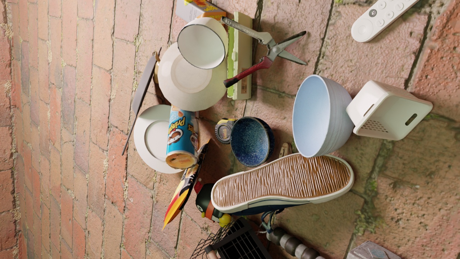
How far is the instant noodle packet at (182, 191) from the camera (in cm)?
85.7
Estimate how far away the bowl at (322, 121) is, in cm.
60.1
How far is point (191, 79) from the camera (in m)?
0.806
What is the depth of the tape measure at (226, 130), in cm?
82.7
